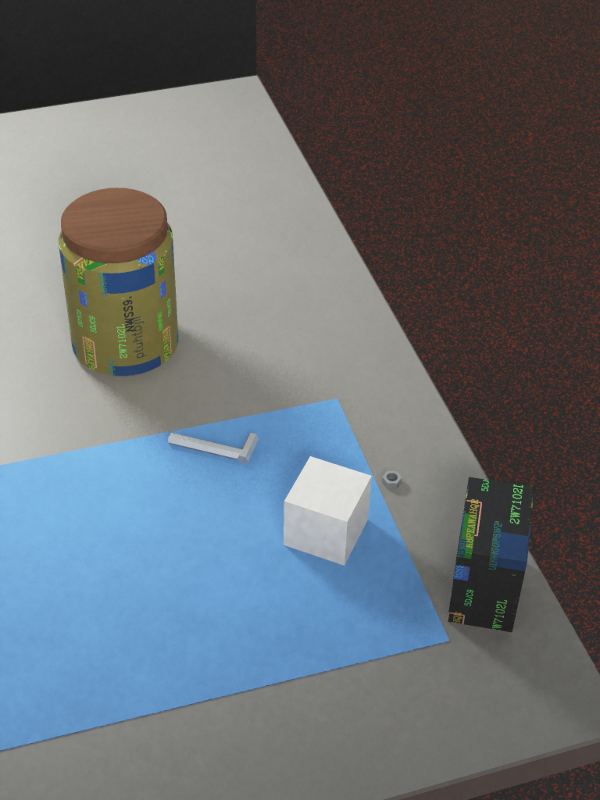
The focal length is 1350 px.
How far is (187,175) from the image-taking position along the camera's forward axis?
1.312m

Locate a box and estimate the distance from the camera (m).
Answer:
[491,554], 0.876 m

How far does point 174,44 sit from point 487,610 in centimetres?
180.9

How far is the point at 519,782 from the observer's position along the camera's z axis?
87.2cm

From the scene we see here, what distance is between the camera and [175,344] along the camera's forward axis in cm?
111.6

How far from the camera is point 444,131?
2.556 m

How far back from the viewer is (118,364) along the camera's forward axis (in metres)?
1.087

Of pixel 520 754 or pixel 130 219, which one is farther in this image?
pixel 130 219

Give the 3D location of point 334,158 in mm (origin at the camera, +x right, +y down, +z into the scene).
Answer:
(64, -443, 2483)

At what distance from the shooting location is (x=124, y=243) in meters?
1.016

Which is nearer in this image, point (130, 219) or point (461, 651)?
point (461, 651)

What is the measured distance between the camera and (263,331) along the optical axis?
1148mm

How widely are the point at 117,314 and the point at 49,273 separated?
0.572 ft

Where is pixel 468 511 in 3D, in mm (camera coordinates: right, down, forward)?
(113, 74, 903)

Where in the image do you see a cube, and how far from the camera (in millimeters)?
(326, 510), 939 millimeters

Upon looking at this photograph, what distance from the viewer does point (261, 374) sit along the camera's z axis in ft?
3.639

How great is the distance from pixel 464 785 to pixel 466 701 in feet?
0.188

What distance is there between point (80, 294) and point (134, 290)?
44mm

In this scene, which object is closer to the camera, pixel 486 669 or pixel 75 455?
pixel 486 669
